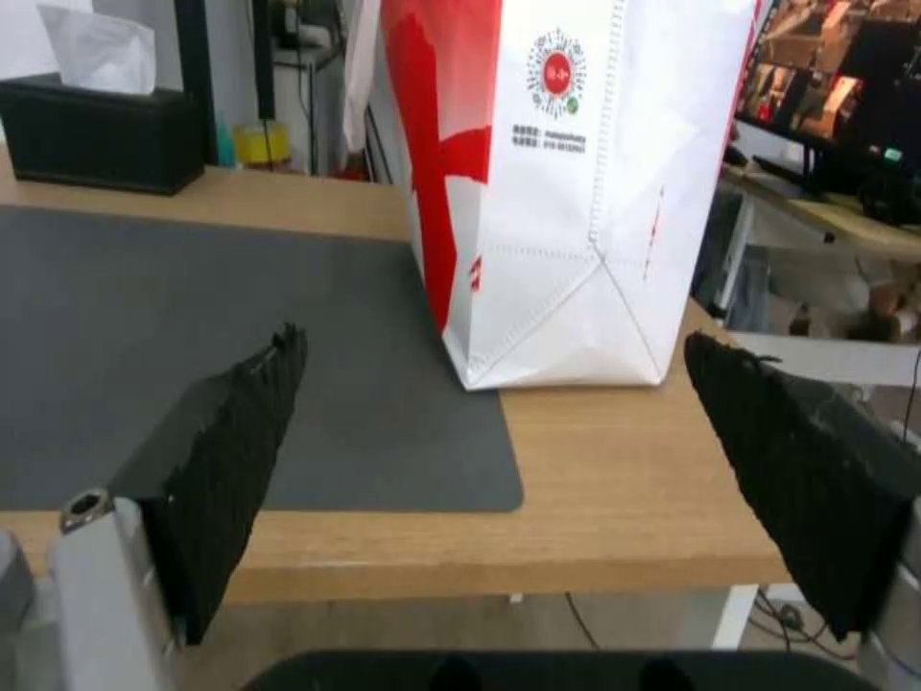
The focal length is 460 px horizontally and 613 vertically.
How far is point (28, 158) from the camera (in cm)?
62.2
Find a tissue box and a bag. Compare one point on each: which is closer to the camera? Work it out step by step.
Tissue box: pixel (72, 135), depth ≈ 61.9 cm
Bag: pixel (564, 132), depth ≈ 35.8 cm
Depths: 35.8 < 61.9
Closer: bag
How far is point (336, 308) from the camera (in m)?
0.494
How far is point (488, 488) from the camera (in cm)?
34.3
